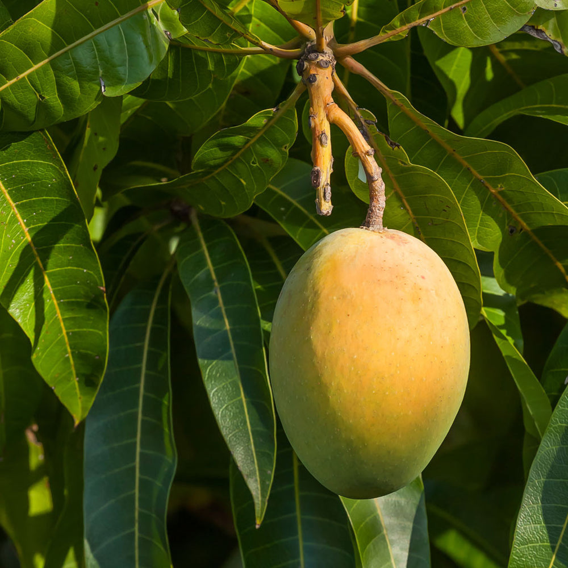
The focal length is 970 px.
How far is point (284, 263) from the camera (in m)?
0.57
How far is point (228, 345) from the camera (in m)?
0.51
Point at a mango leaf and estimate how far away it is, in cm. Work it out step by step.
Pixel: (231, 350)
Edges: (199, 218), (260, 520)
Apparent span = √((260 − 199)² + (520 − 218)²) = 308 px
Real span ≈ 16.2 cm
Depth = focal length × real span / apparent span = 970 × 16.2 / 308 = 51.0 cm
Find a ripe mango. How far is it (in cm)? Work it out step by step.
Pixel: (367, 360)
Edges: (360, 496), (374, 233)
Apparent span = √((374 − 360)² + (496 − 233)²) = 263 px
Real span ≈ 10.7 cm
Depth = focal length × real span / apparent span = 970 × 10.7 / 263 = 39.5 cm
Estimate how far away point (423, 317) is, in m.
0.39
